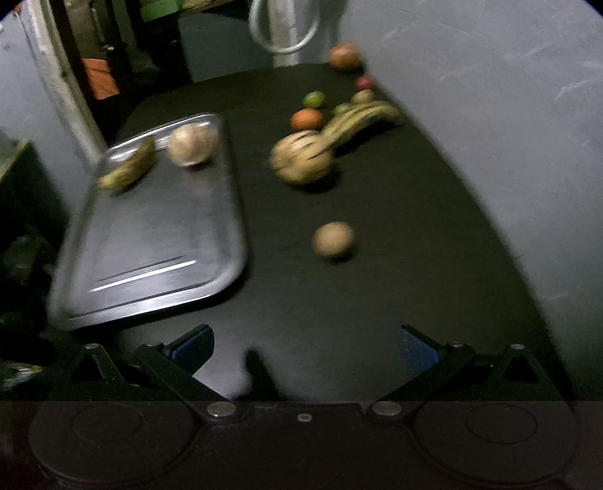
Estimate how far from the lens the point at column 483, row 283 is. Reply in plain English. The distance between the lens and the point at column 483, row 283 is 7.9 in.
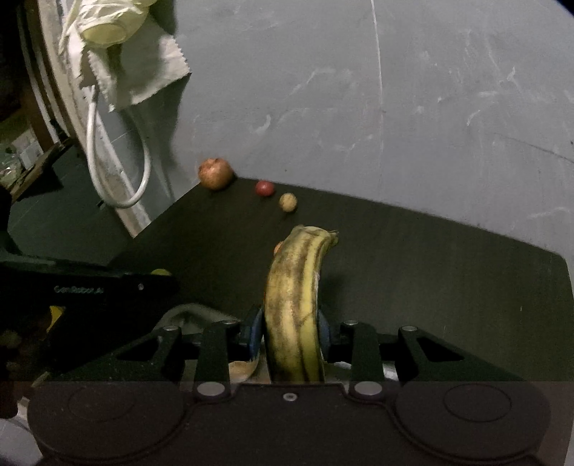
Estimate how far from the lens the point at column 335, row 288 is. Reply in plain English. The distance between the lens and the point at column 335, row 288 is 11.5 in.
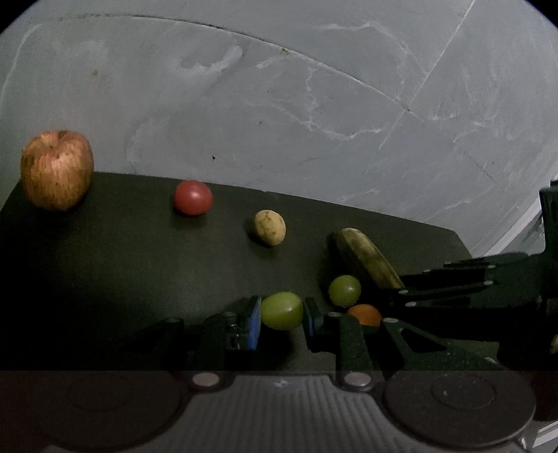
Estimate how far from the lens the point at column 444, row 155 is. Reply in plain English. The distance between the lens and the point at column 444, row 155 is 11.3 in.
